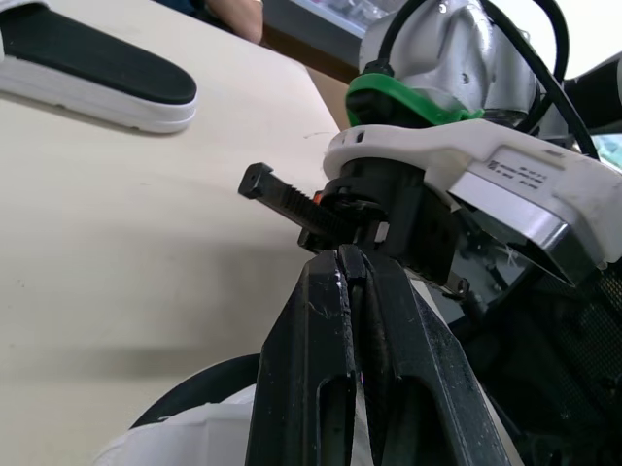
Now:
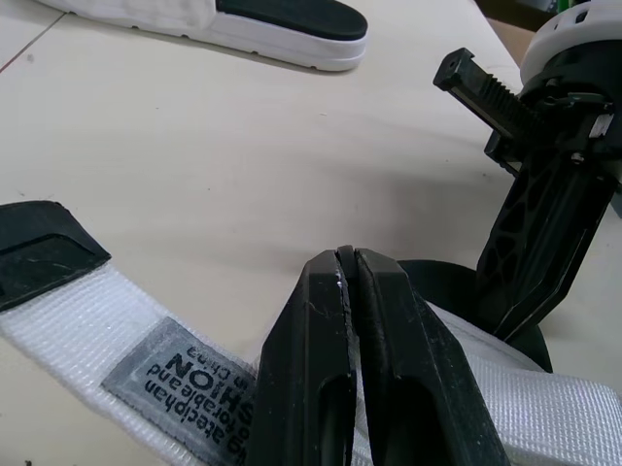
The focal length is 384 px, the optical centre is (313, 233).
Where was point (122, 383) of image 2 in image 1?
out of view
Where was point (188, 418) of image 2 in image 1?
out of view
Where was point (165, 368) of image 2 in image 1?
out of view
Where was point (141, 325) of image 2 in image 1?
out of view
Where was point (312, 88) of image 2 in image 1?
[133, 151]
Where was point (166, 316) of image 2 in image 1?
out of view
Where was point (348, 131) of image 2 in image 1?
[173, 201]
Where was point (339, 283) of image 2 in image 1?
on the gripper
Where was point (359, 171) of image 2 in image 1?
[183, 248]
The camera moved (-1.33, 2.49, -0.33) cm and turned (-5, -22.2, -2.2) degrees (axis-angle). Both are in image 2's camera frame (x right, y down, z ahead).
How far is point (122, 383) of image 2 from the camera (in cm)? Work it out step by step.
In image 1: out of view, so can't triangulate
Depth ≈ 6.9 cm
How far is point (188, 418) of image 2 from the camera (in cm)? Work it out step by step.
In image 1: out of view, so can't triangulate
Depth ≈ 6.8 cm
